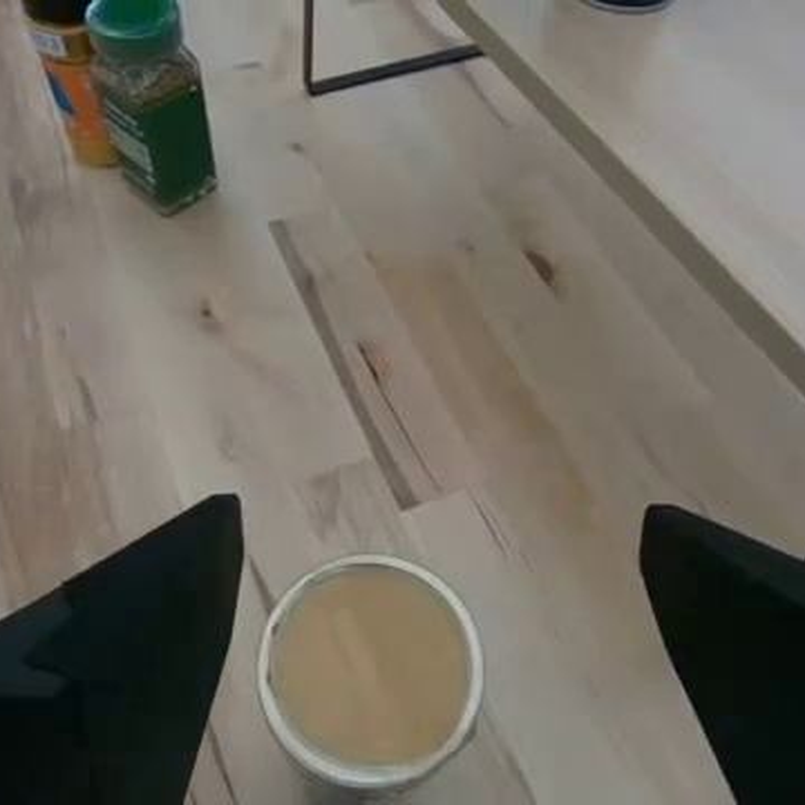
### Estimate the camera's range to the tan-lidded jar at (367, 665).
18.7 centimetres, roughly.

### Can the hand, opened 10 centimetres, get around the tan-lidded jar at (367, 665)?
Yes

